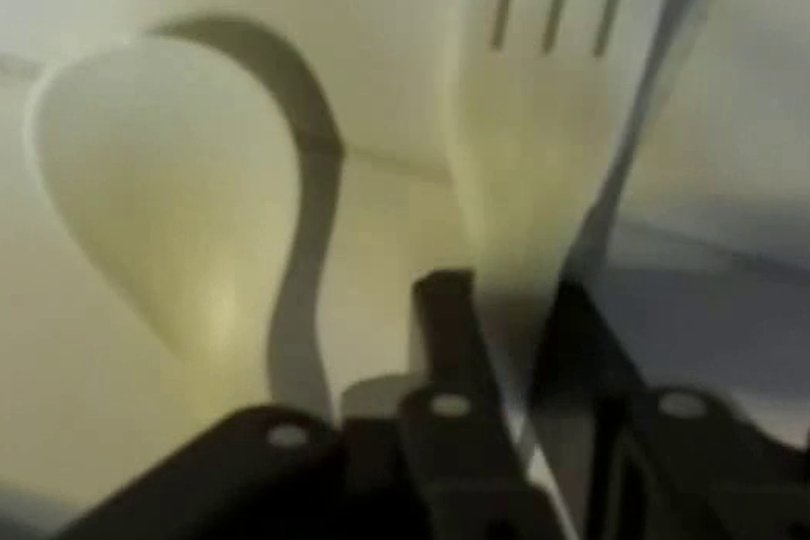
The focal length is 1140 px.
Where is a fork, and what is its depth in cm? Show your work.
Location: (551, 39)
Edge pixels: (448, 92), (624, 138)
Size in pixels = sqrt((624 - 448)^2 + (138 - 92)^2) = 182 px
True size ≈ 2.4 cm
Depth = focal length * true size / size in pixels = 1140 * 2.4 / 182 = 15.0 cm
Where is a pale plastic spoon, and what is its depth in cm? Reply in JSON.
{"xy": [164, 151], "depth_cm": 15.4}
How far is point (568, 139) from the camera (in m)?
0.15
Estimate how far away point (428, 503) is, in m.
0.10
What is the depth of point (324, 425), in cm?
12.2
